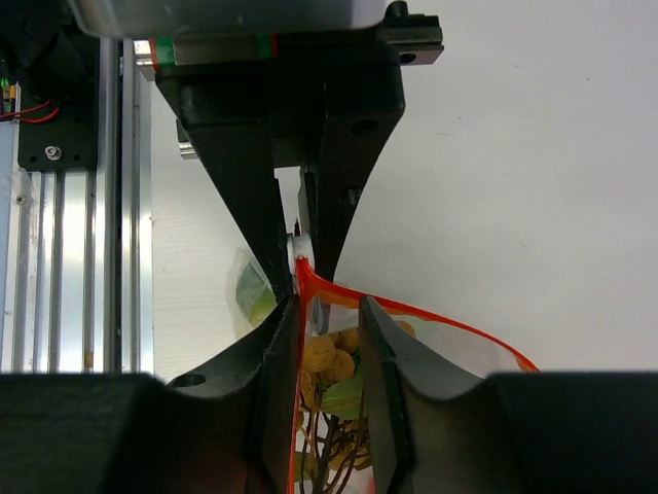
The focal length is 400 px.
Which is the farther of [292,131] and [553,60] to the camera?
[553,60]

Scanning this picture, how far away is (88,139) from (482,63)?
44.5 cm

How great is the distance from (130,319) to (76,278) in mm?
65

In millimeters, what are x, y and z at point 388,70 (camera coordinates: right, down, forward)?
(14, -46, 103)

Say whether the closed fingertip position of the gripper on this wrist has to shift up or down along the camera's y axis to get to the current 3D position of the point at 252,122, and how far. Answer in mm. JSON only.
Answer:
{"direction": "up", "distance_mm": 51}

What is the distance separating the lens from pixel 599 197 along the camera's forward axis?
18.13 inches

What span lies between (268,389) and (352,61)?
3.14 inches

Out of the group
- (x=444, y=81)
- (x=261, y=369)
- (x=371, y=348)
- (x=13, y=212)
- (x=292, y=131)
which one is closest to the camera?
(x=261, y=369)

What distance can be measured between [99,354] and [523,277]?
43.3cm

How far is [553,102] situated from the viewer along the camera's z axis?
47.8cm

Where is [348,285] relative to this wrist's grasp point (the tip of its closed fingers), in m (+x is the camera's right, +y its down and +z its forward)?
(0.017, 0.015, 0.260)

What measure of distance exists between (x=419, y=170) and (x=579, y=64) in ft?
0.850

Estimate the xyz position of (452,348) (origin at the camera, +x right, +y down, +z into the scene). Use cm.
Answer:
(12.2, 9.9, 40.9)

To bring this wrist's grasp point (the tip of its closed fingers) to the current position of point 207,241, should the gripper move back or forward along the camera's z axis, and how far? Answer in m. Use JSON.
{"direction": "forward", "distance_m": 0.252}

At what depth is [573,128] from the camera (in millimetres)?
474

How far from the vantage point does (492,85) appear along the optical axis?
0.473 meters

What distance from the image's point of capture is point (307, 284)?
0.496 feet

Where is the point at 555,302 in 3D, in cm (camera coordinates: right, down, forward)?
(24.0, 5.4, 43.0)

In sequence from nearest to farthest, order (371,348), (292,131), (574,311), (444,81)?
(371,348) → (292,131) → (574,311) → (444,81)

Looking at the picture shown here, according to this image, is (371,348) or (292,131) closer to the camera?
(371,348)

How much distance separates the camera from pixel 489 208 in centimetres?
44.2

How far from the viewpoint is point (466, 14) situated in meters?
0.488

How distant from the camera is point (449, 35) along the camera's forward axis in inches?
18.87

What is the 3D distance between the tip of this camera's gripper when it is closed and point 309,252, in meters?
0.020

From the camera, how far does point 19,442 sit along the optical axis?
1.22 inches

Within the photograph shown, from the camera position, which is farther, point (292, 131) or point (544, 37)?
point (544, 37)

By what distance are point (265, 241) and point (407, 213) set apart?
0.306 meters
